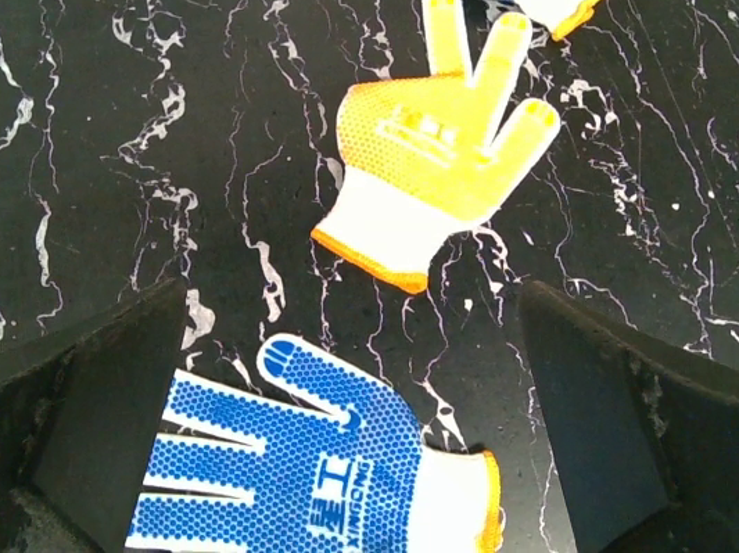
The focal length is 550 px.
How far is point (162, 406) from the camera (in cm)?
13.3
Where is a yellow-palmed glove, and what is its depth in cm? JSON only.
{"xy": [434, 164], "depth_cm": 34.2}
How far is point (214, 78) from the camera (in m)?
0.39
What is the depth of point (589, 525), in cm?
10.5
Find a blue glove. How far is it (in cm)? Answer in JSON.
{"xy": [341, 477], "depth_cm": 31.0}
